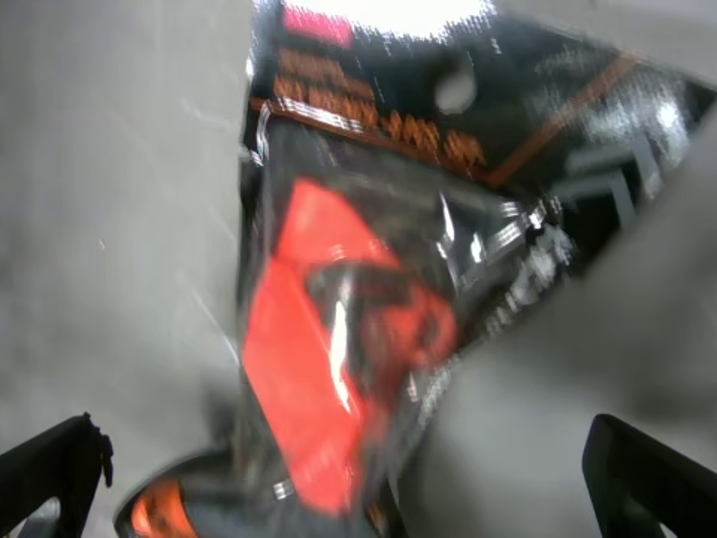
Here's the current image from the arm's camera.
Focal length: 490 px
true distance the spot at column 20, row 269 to the spot at column 9, row 484: 0.088 m
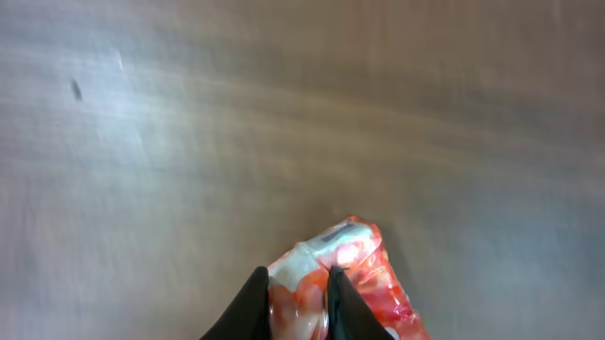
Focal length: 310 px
true distance the spot at column 20, row 316 to the spot at column 389, row 60: 0.176 m
